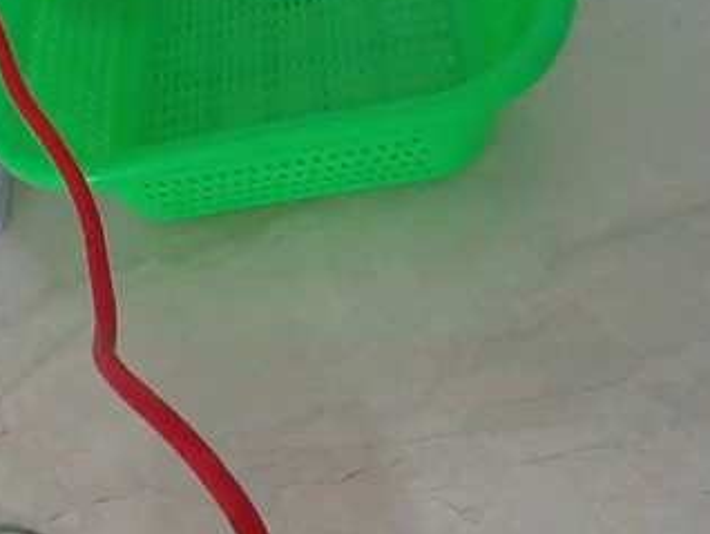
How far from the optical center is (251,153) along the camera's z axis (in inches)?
14.02

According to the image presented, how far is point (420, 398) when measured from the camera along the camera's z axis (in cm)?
38.8

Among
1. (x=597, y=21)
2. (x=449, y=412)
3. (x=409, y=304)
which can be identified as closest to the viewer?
(x=449, y=412)

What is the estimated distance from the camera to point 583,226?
41.6 centimetres

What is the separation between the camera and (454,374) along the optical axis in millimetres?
391

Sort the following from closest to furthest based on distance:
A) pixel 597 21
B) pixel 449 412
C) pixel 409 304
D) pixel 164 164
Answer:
1. pixel 164 164
2. pixel 449 412
3. pixel 409 304
4. pixel 597 21

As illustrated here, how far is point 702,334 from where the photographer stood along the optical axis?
1.255 feet

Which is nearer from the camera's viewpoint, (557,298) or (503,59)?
(503,59)

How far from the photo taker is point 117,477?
0.392 meters

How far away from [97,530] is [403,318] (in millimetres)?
169

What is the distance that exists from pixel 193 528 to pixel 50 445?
3.38 inches

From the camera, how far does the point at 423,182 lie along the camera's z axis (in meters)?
0.441

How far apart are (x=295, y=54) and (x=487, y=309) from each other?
0.187m

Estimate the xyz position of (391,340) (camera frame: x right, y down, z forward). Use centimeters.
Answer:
(1.6, 3.4, 40.4)

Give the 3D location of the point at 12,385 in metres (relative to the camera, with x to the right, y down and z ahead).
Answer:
(-0.172, 0.060, 0.425)

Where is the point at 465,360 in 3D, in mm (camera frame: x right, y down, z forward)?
(48, 42, 393)

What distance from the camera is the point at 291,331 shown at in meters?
0.414

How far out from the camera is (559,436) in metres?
0.371

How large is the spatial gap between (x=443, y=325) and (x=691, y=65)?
18.1cm

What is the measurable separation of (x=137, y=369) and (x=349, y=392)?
10.6 cm

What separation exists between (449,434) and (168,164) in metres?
0.164

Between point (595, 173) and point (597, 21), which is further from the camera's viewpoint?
point (597, 21)

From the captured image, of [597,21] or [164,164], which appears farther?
[597,21]
